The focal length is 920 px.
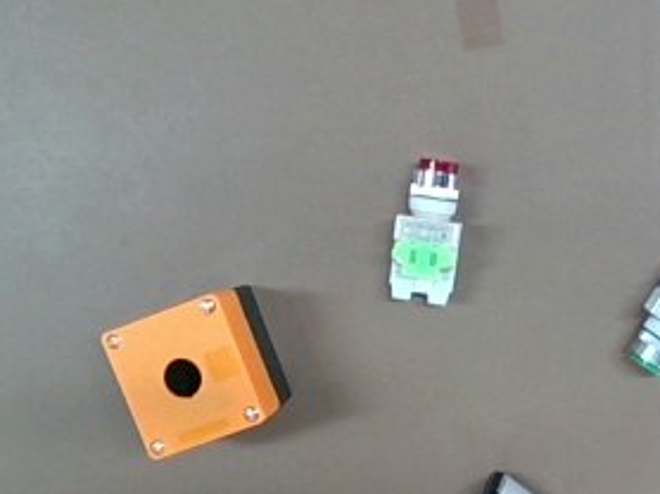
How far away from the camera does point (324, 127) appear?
1.849 feet

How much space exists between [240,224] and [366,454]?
161 millimetres

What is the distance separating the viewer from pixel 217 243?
0.581m

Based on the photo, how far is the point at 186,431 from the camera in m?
0.522

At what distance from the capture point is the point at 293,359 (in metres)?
0.576

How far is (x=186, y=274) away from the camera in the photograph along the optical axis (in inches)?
23.05

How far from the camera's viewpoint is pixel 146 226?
589 millimetres

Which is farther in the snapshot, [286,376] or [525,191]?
[286,376]

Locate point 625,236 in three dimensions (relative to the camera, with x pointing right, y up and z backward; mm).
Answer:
(175, 7, -531)

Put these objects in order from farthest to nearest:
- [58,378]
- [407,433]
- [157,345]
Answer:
[58,378] > [407,433] > [157,345]

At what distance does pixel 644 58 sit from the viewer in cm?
52.4

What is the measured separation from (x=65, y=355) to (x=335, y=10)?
0.271 metres

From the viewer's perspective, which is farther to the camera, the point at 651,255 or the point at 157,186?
the point at 157,186

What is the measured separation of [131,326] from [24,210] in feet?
0.420

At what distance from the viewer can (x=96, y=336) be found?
1.967ft

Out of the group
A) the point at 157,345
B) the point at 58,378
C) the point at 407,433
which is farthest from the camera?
the point at 58,378

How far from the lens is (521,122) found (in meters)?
0.540

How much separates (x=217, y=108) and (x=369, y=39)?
0.328 ft

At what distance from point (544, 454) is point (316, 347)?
0.155 meters

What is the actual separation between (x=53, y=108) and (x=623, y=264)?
356 mm

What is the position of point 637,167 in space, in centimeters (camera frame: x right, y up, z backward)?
(18.1, 4.7, -52.8)

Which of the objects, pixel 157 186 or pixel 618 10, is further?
pixel 157 186

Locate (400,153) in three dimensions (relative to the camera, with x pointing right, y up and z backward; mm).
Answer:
(43, 55, -555)
